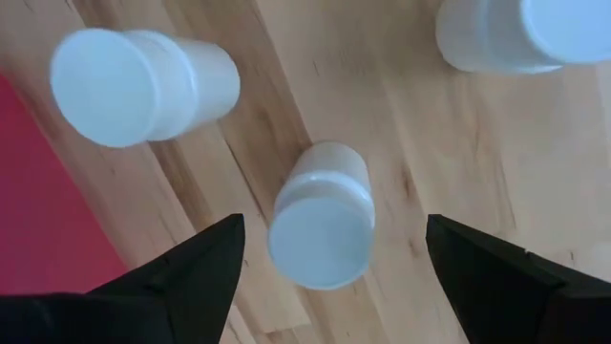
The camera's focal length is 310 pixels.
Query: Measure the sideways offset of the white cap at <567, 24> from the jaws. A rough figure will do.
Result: 5 cm to the right
